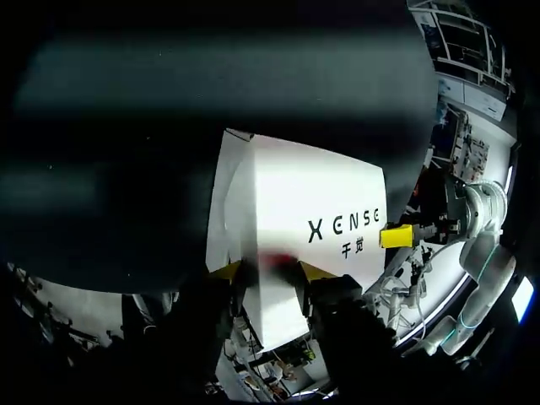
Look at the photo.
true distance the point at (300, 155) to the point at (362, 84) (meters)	0.168
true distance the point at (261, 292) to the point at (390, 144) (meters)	0.324
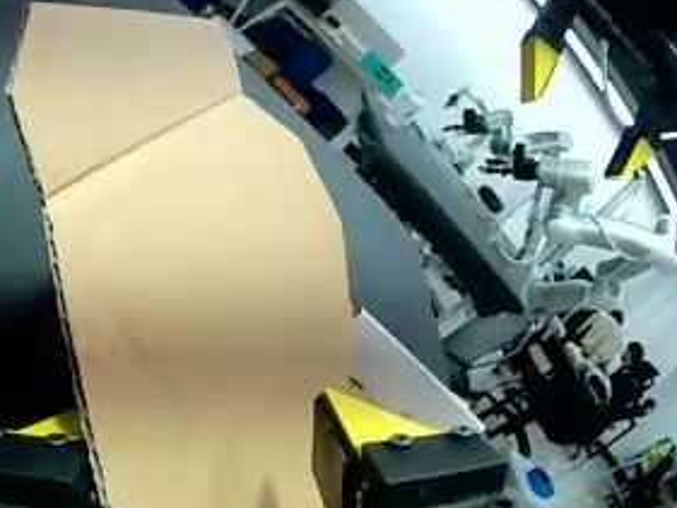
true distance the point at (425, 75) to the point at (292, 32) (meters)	1.370
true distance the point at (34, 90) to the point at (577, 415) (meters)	3.152
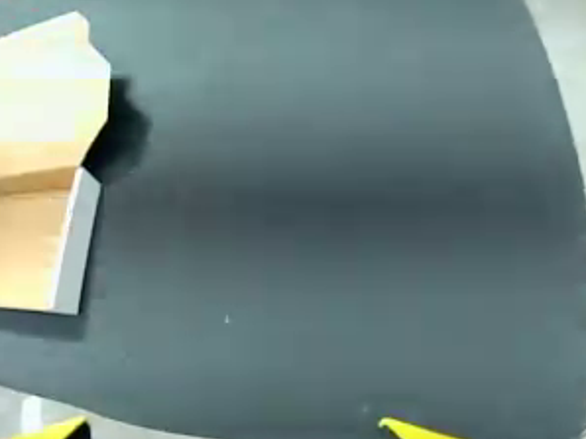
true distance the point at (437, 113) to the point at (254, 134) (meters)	0.184
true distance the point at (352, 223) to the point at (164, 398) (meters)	0.228
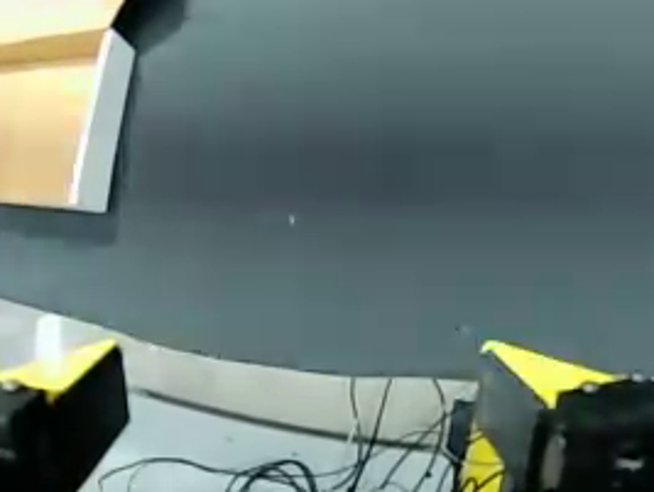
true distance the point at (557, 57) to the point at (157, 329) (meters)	0.357
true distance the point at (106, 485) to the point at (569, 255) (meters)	1.221
